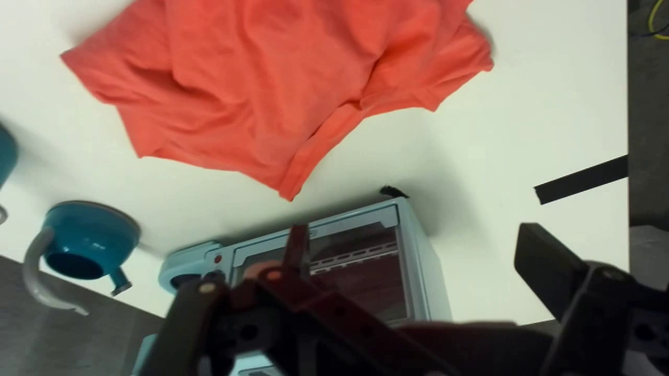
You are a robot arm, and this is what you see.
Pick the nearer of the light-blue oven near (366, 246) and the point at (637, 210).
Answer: The light-blue oven near (366, 246)
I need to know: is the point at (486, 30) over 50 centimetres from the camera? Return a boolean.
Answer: False
